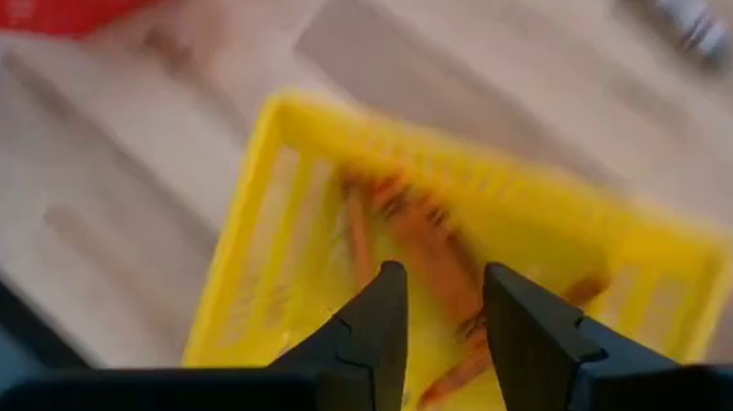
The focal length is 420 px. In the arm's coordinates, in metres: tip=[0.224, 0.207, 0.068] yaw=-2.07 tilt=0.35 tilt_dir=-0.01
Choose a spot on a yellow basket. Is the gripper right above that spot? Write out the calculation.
Yellow basket: pixel (468, 221)
Where the gripper would land: (465, 242)
Offset right in the picture ≈ 0.001 m
Offset up in the picture ≈ 0.009 m
Picture right, in the arm's axes = (cos(yaw), sin(yaw)) = (cos(-2.07), sin(-2.07)) = (-0.479, -0.878)
Picture up, in the arm's axes = (-sin(yaw), cos(yaw)) = (0.878, -0.479)
Move = offset right * picture right + offset up * picture up = 0.001 * (-0.479, -0.878) + 0.009 * (0.878, -0.479) = (0.007, -0.005) m
Target = tip + move = (0.224, 0.207) + (0.007, -0.005) = (0.231, 0.202) m
Distance to move = sqrt(0.007^2 + (-0.005)^2) = 0.009 m
Lined up (within 0.02 m)? 0.009 < 0.02, so yes
